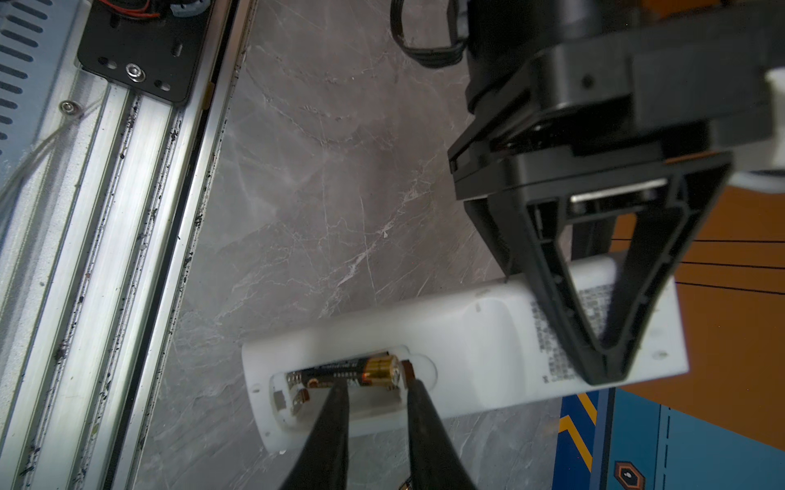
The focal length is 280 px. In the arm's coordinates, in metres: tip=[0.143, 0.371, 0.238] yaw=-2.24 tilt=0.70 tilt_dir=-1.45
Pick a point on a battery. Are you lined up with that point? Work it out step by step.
Battery: at (377, 370)
Where the gripper would land if lowered straight down: (358, 374)
Gap right in the image ≈ 0.006 m
Gap up in the image ≈ 0.002 m
Image right, in the arm's axes = (cos(yaw), sin(yaw)) = (cos(-2.24), sin(-2.24)) = (-0.620, -0.784)
Image up, in the arm's axes = (-sin(yaw), cos(yaw)) = (0.784, -0.620)
Move = gap right × image right + gap up × image up = 0.006 × (-0.620, -0.784) + 0.002 × (0.784, -0.620) = (-0.002, -0.006) m
New position = tip + move = (0.143, 0.371) + (-0.002, -0.006) = (0.141, 0.365) m
Distance to move = √((-0.002)² + (-0.006)²) = 0.006 m
Lined up (within 0.02 m)? 0.006 < 0.02, so yes
